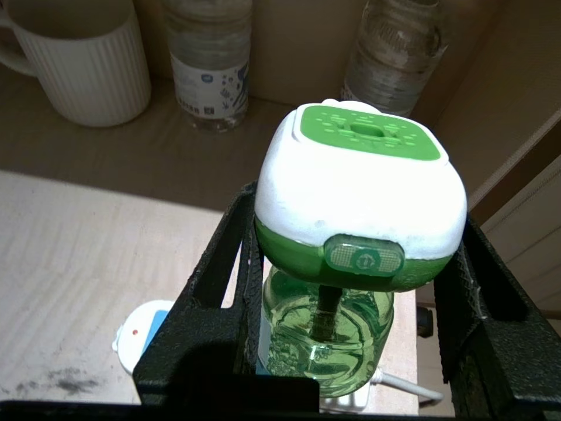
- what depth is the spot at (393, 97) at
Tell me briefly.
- The distance between the lens and the spot at (393, 97) is 0.288 m.
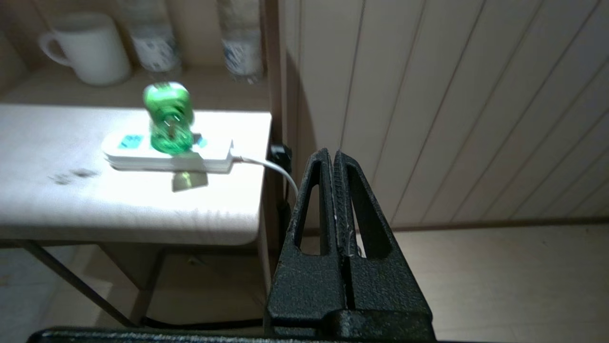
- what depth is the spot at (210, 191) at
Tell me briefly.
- The distance between the lens and the spot at (210, 191) is 0.403 m.
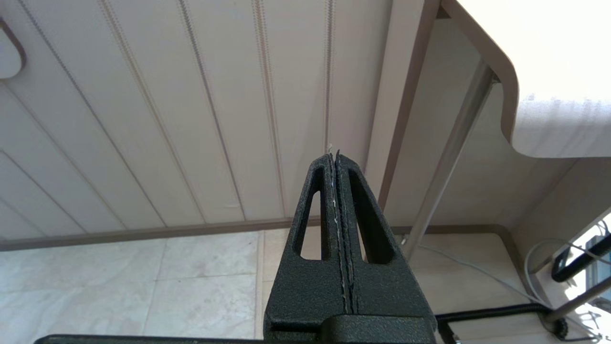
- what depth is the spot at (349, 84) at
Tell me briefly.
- The distance between the lens and the spot at (349, 84) is 0.650 m.
